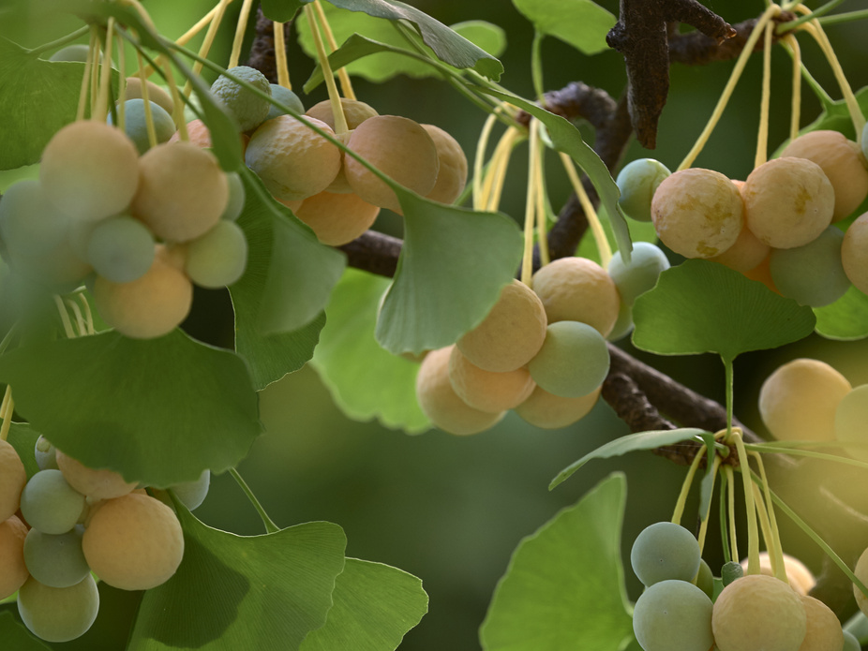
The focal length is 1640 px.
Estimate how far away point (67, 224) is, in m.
0.357
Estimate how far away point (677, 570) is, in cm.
43.6
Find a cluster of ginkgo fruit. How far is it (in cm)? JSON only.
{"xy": [803, 211], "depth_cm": 43.6}
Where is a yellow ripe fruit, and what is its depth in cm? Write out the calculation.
Pixel: (89, 170)
Opposite edges: (81, 120), (97, 220)
Size in the image = sqrt((97 - 81)^2 + (220 - 120)^2) = 101 px
True size ≈ 2.1 cm
Distance = focal length * true size / size in the image = 1640 * 2.1 / 101 = 34.1 cm
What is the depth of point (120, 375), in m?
0.393
